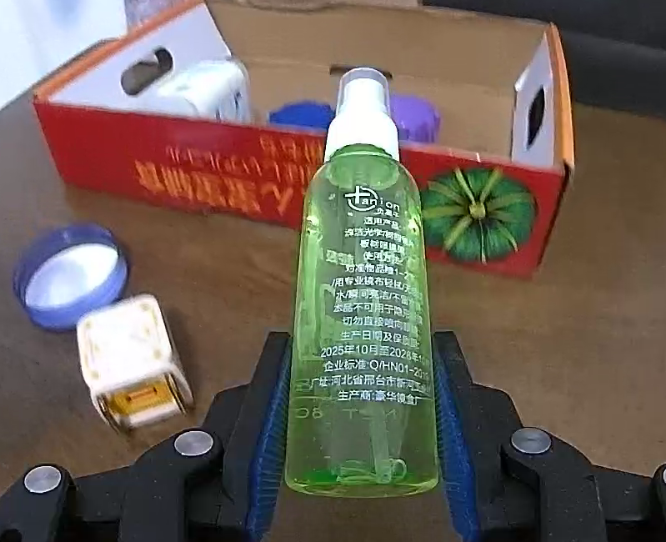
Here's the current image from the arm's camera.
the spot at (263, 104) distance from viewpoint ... 0.397 m
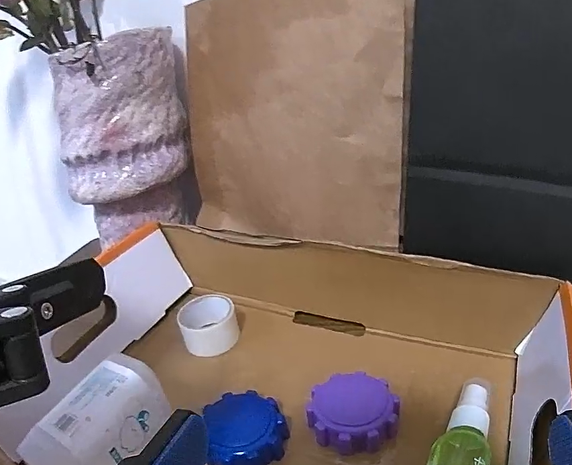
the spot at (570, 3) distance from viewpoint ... 0.161 m
